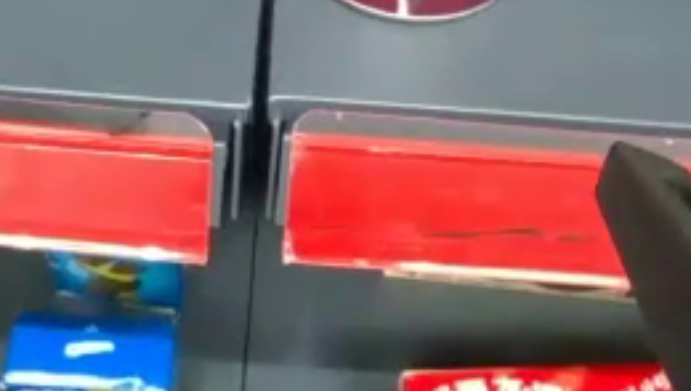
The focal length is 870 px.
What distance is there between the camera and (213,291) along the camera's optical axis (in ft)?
2.07

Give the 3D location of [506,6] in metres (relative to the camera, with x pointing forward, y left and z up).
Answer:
(0.259, -0.045, 0.054)

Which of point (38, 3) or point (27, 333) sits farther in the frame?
point (27, 333)

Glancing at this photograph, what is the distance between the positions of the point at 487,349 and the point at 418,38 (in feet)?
1.38

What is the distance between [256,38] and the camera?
24.6cm

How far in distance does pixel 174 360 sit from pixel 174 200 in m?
0.27

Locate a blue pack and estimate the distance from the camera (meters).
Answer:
(89,379), 0.463 meters

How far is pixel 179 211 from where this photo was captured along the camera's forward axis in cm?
23.8

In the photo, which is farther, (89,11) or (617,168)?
(89,11)

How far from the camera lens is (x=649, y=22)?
0.26m

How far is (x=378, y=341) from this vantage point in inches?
24.65

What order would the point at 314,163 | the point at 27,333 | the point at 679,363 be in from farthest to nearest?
the point at 27,333
the point at 314,163
the point at 679,363

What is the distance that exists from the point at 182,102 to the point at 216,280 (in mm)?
417

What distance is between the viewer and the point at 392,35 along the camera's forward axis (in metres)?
0.25

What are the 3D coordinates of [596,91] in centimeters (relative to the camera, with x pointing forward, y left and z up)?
(24.6, -6.6, 2.8)

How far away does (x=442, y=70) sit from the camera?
0.24 meters

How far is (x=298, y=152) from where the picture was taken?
0.23 meters

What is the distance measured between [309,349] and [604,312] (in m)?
0.21
